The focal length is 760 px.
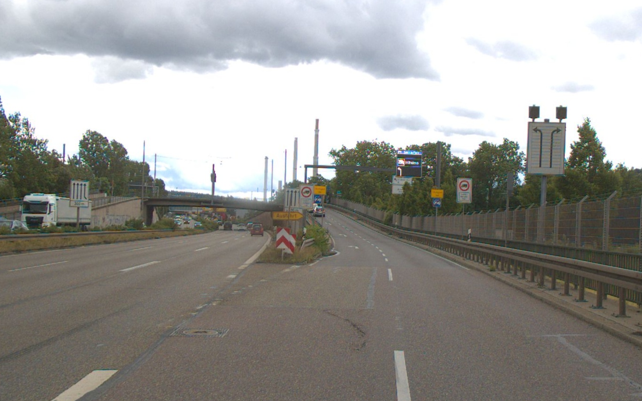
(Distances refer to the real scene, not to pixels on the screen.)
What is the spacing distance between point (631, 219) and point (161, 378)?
441 inches

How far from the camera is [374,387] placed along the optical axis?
7061 mm

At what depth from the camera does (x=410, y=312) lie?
520 inches

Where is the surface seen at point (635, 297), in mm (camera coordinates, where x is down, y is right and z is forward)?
(1774, 6045, 14168)

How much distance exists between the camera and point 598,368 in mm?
8066

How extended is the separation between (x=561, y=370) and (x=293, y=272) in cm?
1651

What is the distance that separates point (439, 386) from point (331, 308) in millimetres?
6605

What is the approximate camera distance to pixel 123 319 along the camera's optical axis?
1204 centimetres

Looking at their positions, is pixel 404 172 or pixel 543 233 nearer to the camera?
pixel 543 233

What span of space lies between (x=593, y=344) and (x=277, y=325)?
4.50 metres

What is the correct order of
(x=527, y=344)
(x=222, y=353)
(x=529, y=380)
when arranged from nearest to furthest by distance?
(x=529, y=380)
(x=222, y=353)
(x=527, y=344)

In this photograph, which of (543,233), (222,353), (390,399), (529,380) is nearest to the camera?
(390,399)

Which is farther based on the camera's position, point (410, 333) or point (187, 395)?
point (410, 333)

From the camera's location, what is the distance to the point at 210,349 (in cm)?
902

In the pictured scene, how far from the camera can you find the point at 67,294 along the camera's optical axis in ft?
53.1

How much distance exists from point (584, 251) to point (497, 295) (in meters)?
2.68

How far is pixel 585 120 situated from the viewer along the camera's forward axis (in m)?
27.3

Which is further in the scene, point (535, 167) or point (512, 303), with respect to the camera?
point (535, 167)

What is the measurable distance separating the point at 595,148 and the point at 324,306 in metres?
16.2

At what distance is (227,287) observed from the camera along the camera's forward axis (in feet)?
59.4

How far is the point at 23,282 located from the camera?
62.8ft

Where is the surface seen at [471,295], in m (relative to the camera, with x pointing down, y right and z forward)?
(2.06, 3.43, 17.06)

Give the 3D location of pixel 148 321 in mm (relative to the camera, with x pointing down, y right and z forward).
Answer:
(1775, -2645, 11752)
